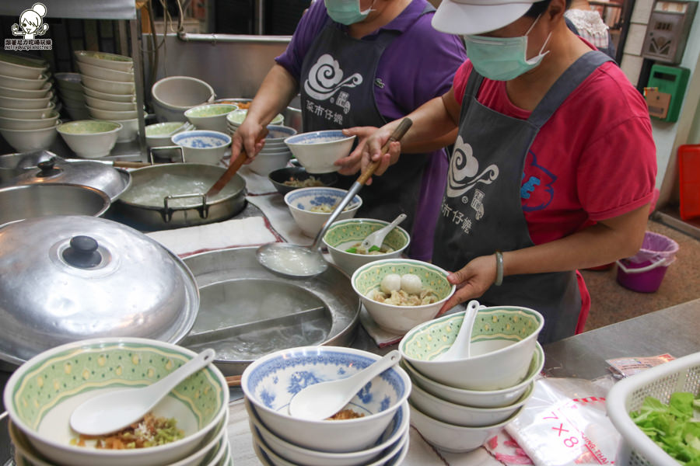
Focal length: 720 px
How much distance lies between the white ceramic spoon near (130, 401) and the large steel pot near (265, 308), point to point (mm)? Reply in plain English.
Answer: Straight line: 448 mm.
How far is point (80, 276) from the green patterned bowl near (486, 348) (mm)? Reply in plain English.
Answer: About 479 mm, straight-line.
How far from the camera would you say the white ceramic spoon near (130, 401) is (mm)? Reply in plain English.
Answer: It's roughly 700 mm from the lens.
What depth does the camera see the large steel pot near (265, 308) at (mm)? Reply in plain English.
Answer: Its depth is about 1139 mm.
